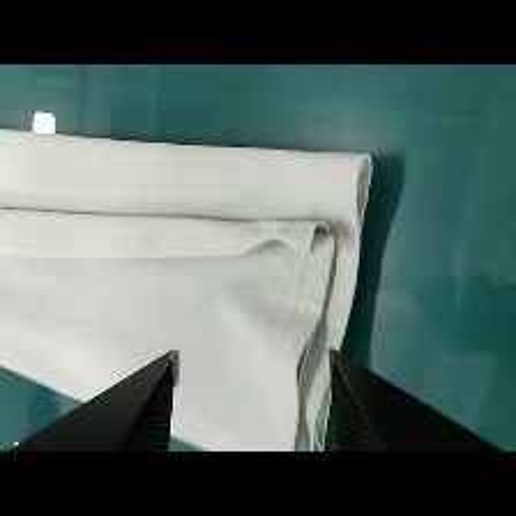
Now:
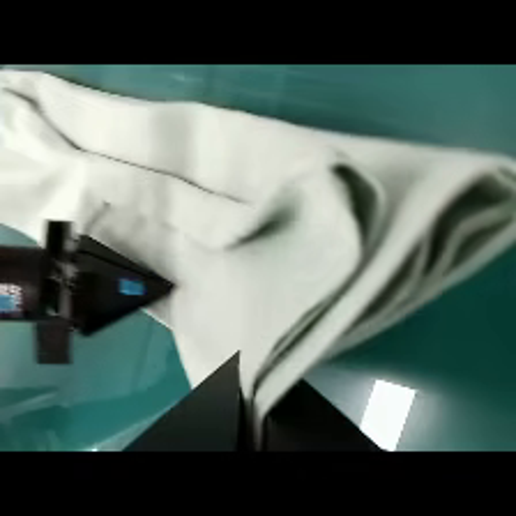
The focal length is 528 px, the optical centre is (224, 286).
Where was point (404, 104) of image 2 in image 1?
[143, 126]
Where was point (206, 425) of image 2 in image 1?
on the gripper
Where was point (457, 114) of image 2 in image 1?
[185, 132]
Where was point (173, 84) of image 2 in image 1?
out of view
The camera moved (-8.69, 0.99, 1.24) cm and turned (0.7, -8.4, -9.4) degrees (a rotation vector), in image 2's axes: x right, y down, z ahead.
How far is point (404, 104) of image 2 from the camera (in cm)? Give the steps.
Same point in image 1: (143, 126)
Lens distortion: small
With the camera's turn undone = (143, 126) rotated by (-0.7, 8.4, 9.4) degrees = (247, 130)
Shift in x = 247 - 404 = -157 px
Pixels from centre = 247 - 224 = 23 px
Depth = (focal length * move right - pixels from centre * move ahead) / shift = (528 * (-8.69) - 23 * 1.24) / (-157) = (-4588.32 - 28.52) / (-157) = -4616.84 / (-157) = 29.4 cm
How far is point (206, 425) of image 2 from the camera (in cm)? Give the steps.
Same point in image 1: it moves with the camera, so can't triangulate
Estimated depth: about 11.4 cm
